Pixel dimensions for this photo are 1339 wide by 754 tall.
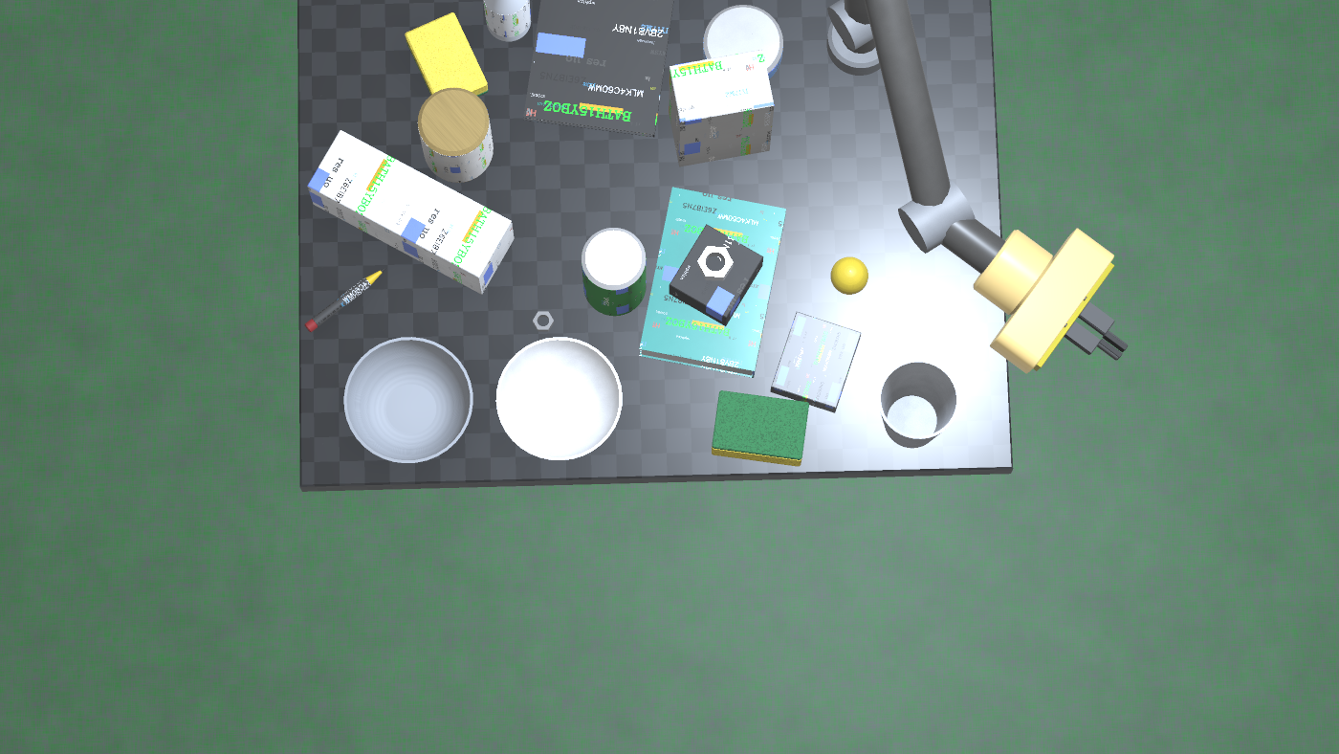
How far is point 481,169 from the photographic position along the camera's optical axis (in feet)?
13.135

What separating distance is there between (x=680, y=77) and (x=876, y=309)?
13.17 inches

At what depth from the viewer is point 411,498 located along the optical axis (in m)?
4.654

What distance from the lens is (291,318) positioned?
4.703m

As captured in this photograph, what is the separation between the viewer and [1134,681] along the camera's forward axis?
4.607 meters

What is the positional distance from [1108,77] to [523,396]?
114.7 cm

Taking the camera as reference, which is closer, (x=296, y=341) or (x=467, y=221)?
(x=467, y=221)

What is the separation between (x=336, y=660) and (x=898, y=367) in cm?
104.1

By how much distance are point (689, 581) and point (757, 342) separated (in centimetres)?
74.5

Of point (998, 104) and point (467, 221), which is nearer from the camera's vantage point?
point (467, 221)

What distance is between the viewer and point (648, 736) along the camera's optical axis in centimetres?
459.1

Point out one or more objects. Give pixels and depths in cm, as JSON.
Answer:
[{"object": "nut", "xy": [547, 326], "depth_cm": 397.5}, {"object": "box", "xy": [715, 292], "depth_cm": 391.9}]

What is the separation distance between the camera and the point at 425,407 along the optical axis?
3.962 meters

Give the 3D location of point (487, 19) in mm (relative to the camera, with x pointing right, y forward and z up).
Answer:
(-193, 4021, 379)

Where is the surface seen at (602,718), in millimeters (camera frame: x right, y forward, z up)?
(-82, 4595, -413)

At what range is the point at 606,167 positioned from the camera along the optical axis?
13.200 feet

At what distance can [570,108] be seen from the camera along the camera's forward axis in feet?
13.214
